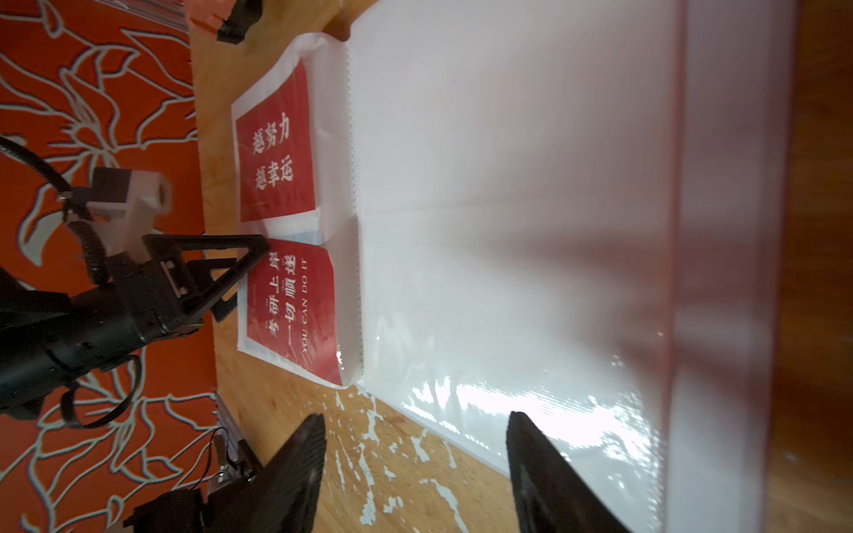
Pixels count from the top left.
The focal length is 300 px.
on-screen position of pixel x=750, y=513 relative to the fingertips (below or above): Below.
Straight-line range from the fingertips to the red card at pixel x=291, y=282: 7.7in.
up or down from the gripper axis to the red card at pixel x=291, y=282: Down.
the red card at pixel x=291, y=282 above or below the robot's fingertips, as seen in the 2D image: Above.
